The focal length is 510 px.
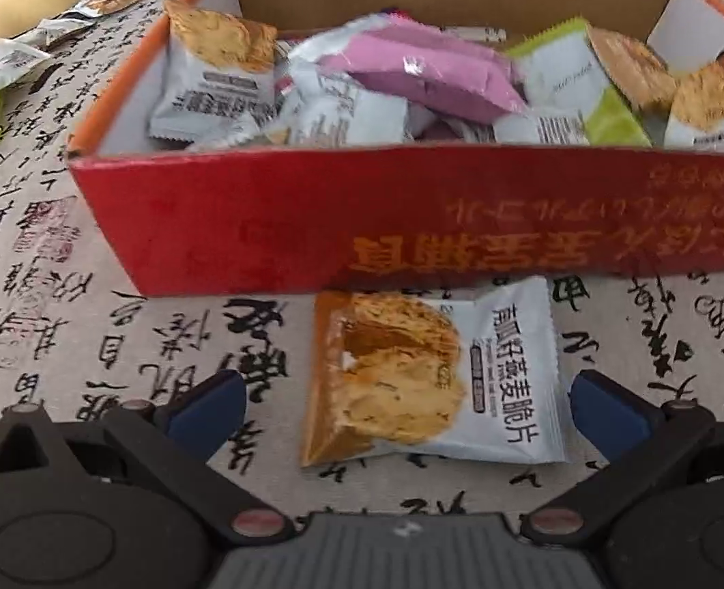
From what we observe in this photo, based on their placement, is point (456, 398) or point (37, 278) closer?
point (456, 398)

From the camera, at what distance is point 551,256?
0.170 m

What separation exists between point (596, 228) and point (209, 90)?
0.157m

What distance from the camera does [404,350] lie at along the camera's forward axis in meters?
0.159

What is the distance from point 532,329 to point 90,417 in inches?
6.09

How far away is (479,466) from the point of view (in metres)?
0.147

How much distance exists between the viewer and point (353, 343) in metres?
0.160

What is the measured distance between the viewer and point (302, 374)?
17.0 cm

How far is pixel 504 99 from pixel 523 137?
22mm

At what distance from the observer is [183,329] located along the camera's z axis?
0.182m

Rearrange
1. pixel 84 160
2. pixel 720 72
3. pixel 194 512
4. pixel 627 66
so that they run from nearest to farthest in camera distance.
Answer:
1. pixel 194 512
2. pixel 84 160
3. pixel 720 72
4. pixel 627 66

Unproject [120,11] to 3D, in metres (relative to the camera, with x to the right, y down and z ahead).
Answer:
(-0.247, -0.269, 0.407)

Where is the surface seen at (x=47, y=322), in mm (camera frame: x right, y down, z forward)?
(-132, 14, 185)

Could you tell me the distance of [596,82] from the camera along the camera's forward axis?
0.202 m

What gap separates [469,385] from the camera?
0.497 feet

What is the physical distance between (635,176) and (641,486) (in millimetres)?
105

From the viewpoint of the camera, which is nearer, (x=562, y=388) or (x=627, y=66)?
(x=562, y=388)

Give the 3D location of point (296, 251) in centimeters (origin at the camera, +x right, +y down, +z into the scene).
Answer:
(-2.2, -1.4, 16.6)

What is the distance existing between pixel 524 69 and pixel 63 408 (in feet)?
0.862

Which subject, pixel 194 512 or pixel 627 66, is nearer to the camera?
pixel 194 512

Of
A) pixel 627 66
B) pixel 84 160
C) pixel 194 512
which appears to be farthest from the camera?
pixel 627 66

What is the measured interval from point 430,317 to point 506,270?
35mm

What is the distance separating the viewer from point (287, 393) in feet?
0.543
